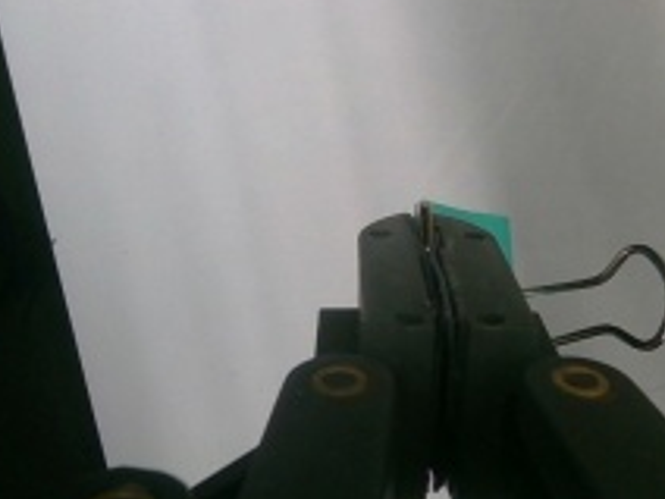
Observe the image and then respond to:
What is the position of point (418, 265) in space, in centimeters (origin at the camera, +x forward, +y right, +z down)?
(10.8, 1.4, 0.3)

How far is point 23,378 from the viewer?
1.265ft

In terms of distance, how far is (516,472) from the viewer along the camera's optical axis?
7.9 cm

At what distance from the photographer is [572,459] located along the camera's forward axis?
0.06 m

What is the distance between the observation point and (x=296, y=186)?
0.29m

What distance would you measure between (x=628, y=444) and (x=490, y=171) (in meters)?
0.23

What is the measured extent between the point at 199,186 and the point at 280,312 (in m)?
0.06

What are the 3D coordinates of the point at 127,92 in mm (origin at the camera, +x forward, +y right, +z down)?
(292, -86, -66)

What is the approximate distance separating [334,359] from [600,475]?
1.28 inches

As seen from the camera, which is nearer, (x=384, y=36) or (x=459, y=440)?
(x=459, y=440)

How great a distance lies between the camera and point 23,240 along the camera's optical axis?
1.308 feet

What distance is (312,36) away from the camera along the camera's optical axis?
290 mm

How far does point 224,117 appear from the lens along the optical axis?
0.951 ft

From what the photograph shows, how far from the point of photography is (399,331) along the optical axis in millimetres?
85

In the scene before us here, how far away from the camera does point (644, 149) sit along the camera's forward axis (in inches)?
11.07

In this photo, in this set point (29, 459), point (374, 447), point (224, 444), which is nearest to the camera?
point (374, 447)

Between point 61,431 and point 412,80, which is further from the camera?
point 61,431

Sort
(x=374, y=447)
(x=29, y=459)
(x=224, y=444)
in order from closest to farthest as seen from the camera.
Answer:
1. (x=374, y=447)
2. (x=224, y=444)
3. (x=29, y=459)

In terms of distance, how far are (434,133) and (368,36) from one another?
5.0cm

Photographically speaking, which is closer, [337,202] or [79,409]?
[337,202]

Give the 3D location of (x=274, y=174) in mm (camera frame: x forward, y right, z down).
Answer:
(288, -24, -31)

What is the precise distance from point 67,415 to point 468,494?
34.5cm

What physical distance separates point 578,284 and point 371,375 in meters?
0.23
